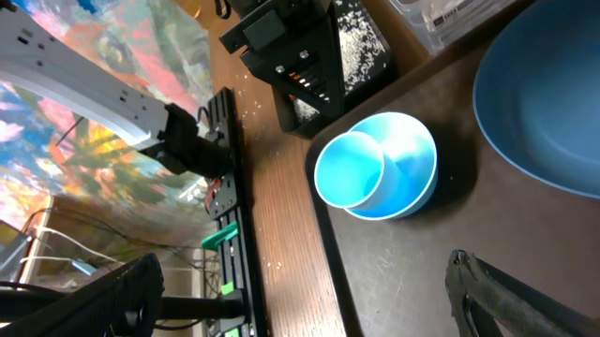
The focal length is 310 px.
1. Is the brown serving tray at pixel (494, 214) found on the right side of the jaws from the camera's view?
yes
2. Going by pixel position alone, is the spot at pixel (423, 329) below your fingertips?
Yes.
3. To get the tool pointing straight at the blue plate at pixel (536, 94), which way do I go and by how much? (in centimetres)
Just 22.6 cm to the right and 1.6 cm up.
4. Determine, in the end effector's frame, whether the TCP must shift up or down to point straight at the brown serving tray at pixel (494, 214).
To aim directly at the brown serving tray at pixel (494, 214), the end effector must shift, in its own frame, down.
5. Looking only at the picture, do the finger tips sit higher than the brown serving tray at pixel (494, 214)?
No.
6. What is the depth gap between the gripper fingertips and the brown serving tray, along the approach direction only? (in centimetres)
Still 16.4 cm.
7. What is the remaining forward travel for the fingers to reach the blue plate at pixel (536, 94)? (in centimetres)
Roughly 21.9 cm ahead of the tips.
